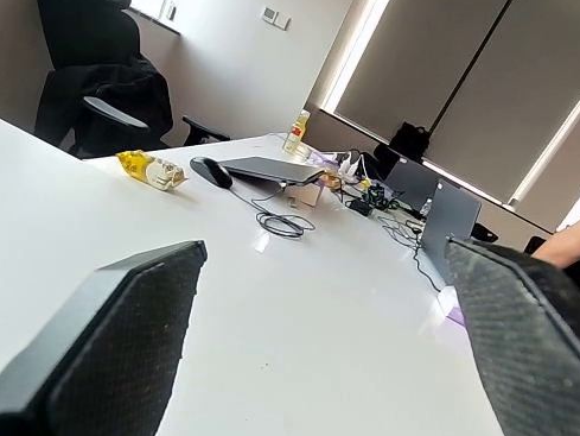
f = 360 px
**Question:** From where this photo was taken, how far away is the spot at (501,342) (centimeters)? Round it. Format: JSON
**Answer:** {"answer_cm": 7}

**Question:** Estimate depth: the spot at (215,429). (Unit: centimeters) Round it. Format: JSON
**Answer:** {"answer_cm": 28}

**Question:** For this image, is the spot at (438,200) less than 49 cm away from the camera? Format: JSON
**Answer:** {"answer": false}

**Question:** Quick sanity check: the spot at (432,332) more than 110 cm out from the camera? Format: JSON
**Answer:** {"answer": false}

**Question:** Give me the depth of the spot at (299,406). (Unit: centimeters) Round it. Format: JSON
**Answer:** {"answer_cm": 34}

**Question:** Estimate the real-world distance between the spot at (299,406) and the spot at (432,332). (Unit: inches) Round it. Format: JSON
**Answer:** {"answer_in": 15}

